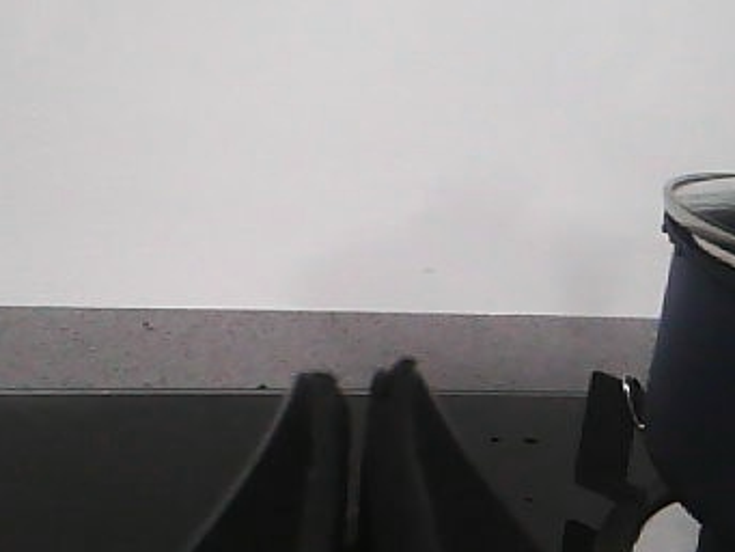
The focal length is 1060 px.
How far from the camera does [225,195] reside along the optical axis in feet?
1.838

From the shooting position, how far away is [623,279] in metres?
0.628

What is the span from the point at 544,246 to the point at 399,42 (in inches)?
5.87

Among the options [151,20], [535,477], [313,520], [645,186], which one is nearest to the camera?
[313,520]

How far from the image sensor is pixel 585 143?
23.15 inches

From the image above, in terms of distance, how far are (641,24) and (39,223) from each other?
13.21 inches

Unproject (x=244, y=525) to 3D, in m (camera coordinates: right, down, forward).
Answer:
(-0.009, 0.019, 0.083)

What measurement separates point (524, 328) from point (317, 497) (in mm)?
525

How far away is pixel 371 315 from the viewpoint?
0.598 meters

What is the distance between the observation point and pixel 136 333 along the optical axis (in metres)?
0.548

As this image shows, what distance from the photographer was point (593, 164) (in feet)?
1.950

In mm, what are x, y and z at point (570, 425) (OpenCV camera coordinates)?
(94, 68, 505)

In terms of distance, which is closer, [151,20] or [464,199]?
[151,20]

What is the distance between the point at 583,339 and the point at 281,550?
21.11 inches

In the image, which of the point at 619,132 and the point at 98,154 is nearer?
the point at 98,154

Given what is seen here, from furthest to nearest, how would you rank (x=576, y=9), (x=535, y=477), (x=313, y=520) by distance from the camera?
(x=576, y=9) → (x=535, y=477) → (x=313, y=520)

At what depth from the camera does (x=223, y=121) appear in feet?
1.783

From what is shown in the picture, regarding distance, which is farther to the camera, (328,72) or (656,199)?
(656,199)

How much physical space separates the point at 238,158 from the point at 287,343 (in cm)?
10.0

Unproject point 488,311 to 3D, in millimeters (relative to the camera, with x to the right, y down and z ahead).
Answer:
(70, 20, 619)

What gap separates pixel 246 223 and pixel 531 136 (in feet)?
0.534

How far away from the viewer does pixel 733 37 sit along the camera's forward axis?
581 mm

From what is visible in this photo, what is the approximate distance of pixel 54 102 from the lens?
522mm
